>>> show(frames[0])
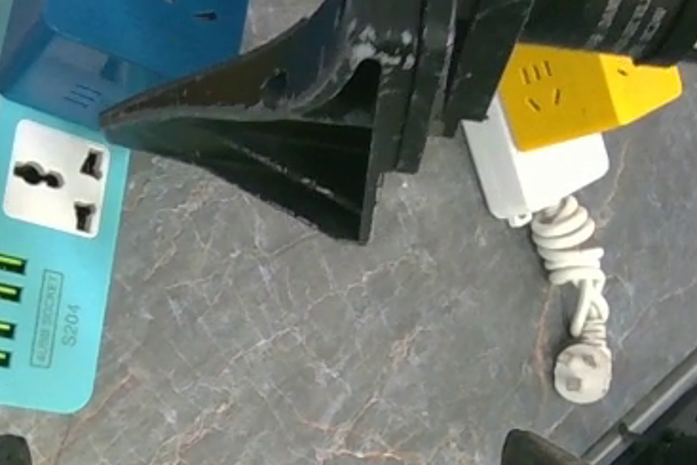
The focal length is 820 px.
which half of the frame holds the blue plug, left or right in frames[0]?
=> Left.
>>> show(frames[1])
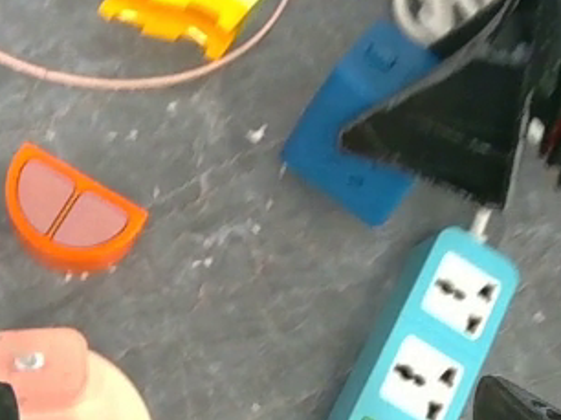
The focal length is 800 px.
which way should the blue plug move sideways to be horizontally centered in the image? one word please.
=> Left.
